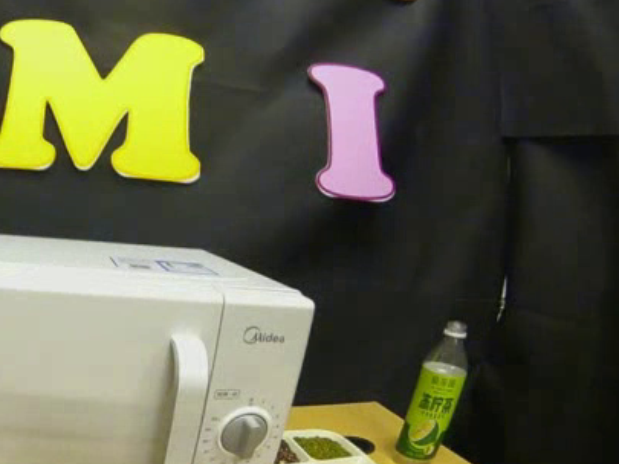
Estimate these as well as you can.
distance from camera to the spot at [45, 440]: 0.248 m
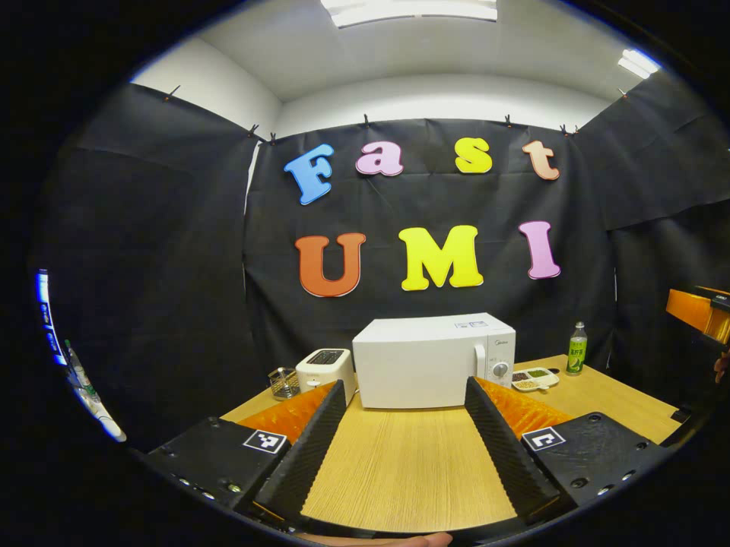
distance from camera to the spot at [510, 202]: 0.868 m
